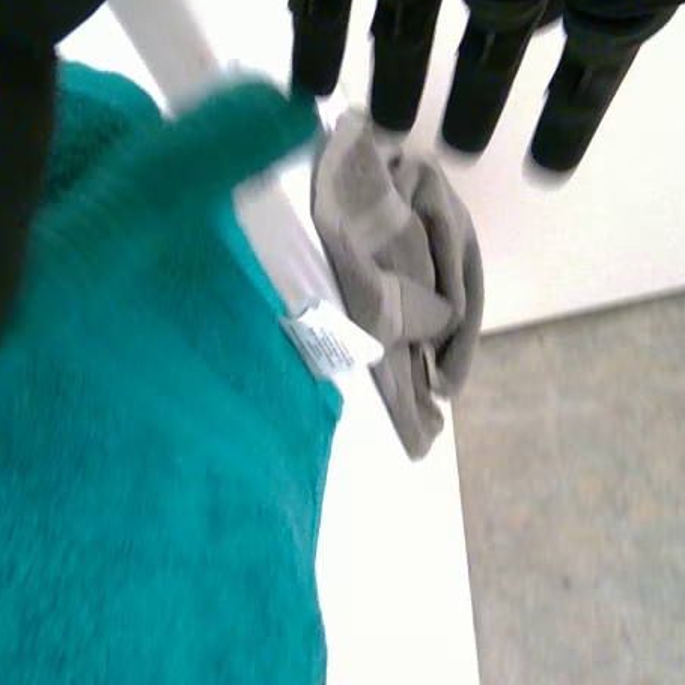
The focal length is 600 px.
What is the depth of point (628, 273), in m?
0.771
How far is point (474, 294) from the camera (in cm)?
58.3
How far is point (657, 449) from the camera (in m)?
0.664
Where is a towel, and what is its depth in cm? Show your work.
Location: (395, 226)
Edge pixels: (350, 112), (457, 392)
Span in the image = √((457 - 350)² + (392 - 112)²) = 300 px
Physical span ≈ 26.7 cm
Depth = focal length · physical span / span in the image = 600 · 26.7 / 300 = 53.4 cm
